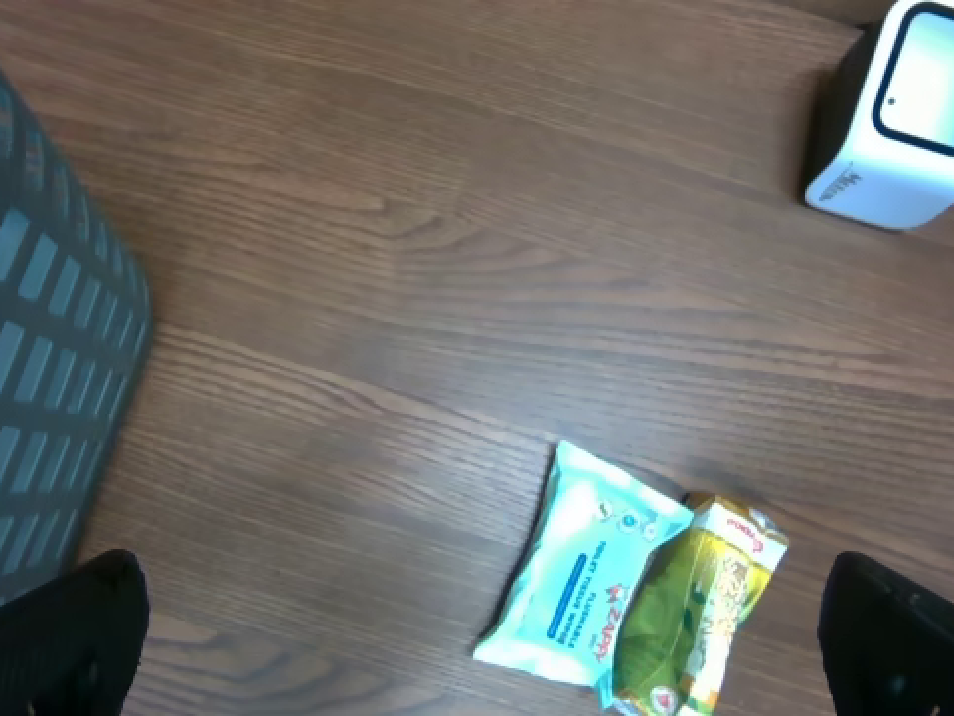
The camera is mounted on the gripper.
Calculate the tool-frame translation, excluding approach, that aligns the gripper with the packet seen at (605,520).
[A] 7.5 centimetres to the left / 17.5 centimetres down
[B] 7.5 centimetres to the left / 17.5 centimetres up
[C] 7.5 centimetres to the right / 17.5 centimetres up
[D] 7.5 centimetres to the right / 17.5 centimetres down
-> [D] 7.5 centimetres to the right / 17.5 centimetres down
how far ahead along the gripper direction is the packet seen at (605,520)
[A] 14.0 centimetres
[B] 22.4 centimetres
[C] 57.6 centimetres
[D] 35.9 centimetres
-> [B] 22.4 centimetres
